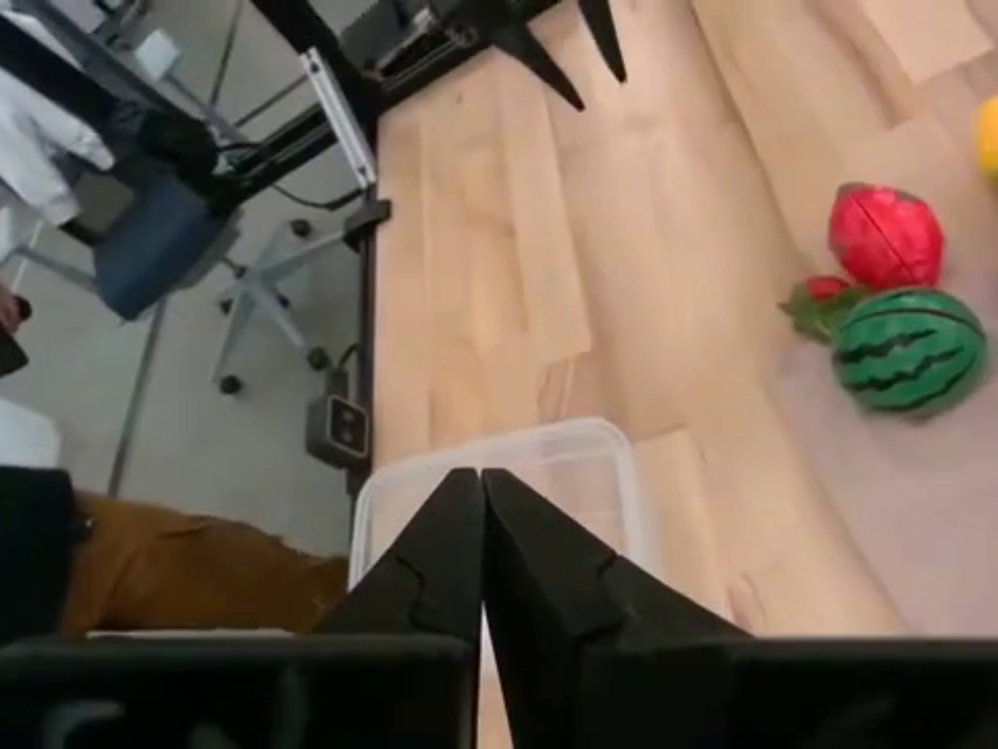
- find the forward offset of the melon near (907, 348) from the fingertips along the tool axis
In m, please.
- 0.195 m
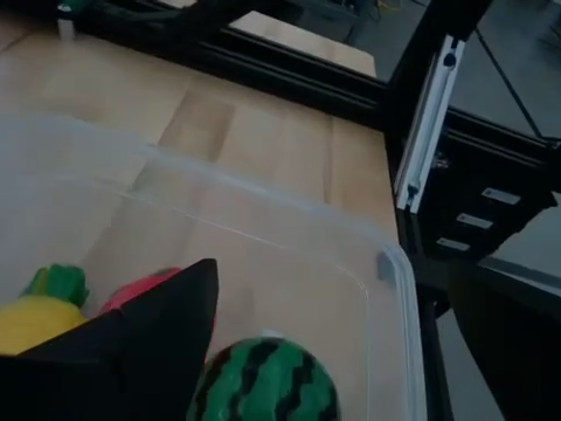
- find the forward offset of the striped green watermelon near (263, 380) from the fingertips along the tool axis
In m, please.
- 0.010 m
